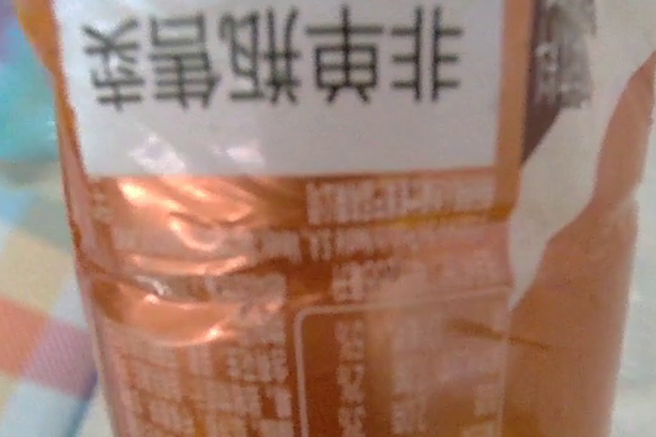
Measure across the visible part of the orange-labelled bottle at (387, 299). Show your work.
Physical span ≈ 5.7 cm
Edge pixels: (85, 299), (627, 299)
Span in pixels = 627 - 85 = 542 px
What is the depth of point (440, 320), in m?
0.052
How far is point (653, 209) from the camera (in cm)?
37.6
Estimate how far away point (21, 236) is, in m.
0.737
